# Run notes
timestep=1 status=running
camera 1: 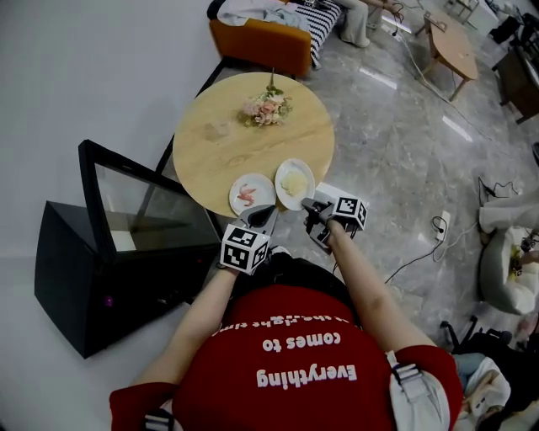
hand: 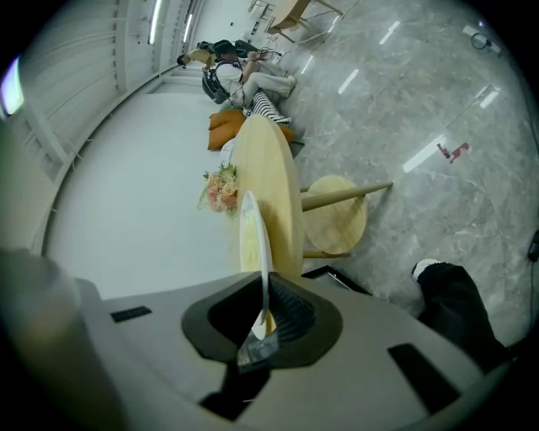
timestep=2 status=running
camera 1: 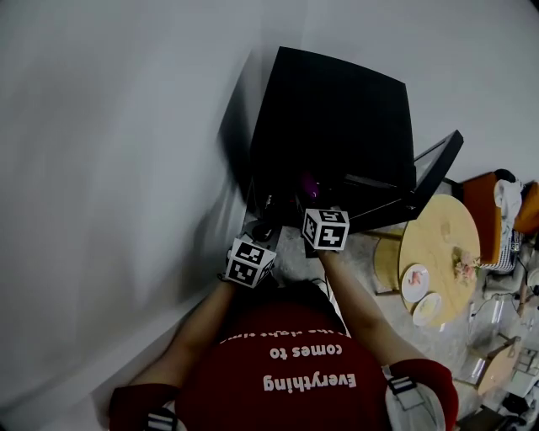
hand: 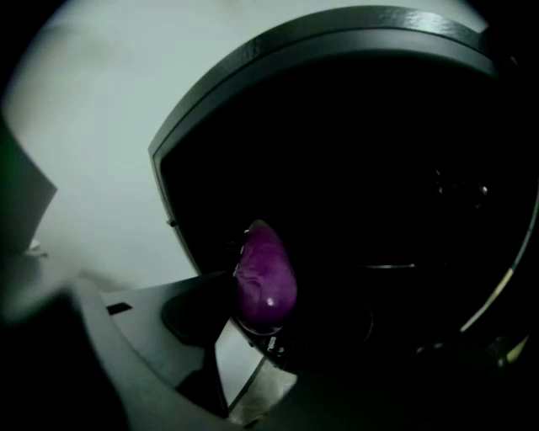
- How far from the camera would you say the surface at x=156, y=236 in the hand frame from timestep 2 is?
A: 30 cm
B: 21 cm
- B: 21 cm
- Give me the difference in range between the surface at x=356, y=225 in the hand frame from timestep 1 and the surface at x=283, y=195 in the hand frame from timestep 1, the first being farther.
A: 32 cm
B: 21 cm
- A: 32 cm
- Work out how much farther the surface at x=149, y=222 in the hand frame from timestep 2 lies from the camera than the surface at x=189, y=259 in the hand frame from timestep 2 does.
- 3 cm
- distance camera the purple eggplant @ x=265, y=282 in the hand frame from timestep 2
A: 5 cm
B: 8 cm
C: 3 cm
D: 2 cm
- B: 8 cm
